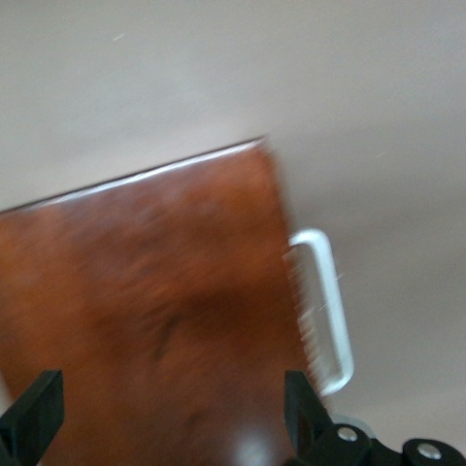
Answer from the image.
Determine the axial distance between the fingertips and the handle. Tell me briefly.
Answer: 35.0 cm.
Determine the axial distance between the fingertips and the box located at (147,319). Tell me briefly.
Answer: 13.1 cm.
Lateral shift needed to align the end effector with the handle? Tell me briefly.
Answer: Roughly 18.7 cm right.
